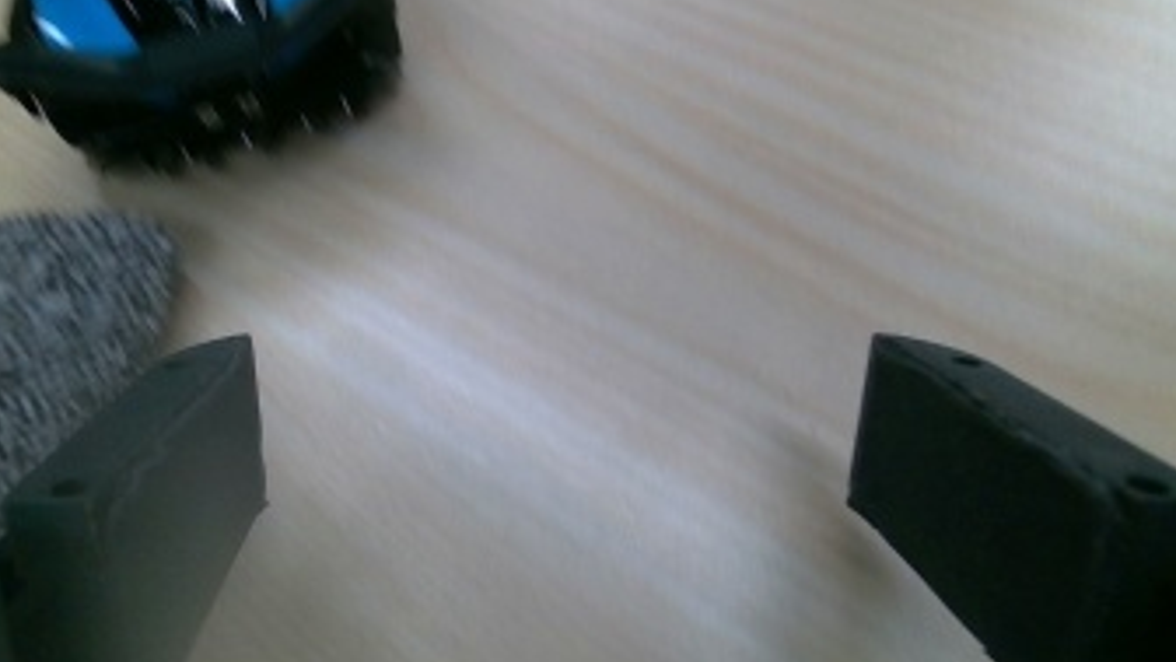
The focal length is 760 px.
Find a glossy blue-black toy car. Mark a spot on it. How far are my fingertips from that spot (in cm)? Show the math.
Where the fingertips would meet: at (549, 372), depth ~ 11.2 cm
Glossy blue-black toy car: at (204, 40), depth ~ 12.4 cm
Forward = object depth - fingertip depth = 12.4 - 11.2 = 1.2 cm
Right of the fingertips ~ -5.5 cm
Down from the fingertips ~ -5.4 cm
Straight-line distance = sqrt(forward**2 + right**2 + down**2) = sqrt(1.2**2 + (-5.5)**2 + (-5.4)**2) = 7.8 cm
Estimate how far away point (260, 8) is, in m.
0.13
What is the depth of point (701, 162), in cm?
13.7
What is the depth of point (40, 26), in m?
0.12
